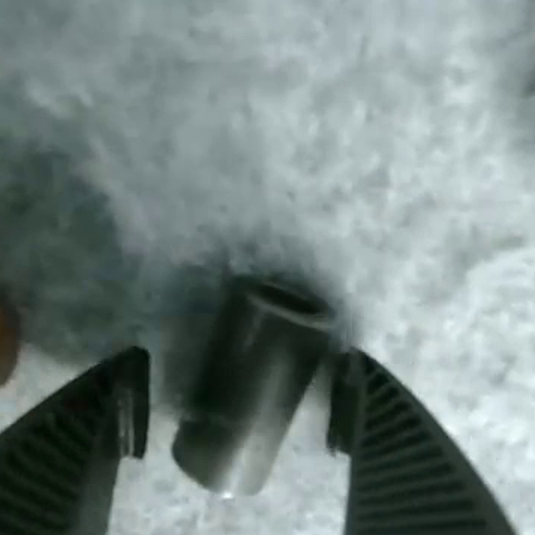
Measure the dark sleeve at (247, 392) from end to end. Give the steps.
Real size ~ 3.6 cm
Endpoints: (202, 484), (298, 291)
Size in the image = sqrt((298 - 202)**2 + (484 - 291)**2) = 216 px
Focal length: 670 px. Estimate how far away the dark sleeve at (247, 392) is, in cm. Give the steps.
Distance = focal length * real size / size in the image = 670 * 3.6 / 216 = 11.2 cm
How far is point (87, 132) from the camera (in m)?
0.110
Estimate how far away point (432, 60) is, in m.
0.106
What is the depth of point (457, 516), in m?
0.085
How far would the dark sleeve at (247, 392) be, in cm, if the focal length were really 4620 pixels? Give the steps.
Distance = focal length * real size / size in the image = 4620 * 3.6 / 216 = 77.0 cm
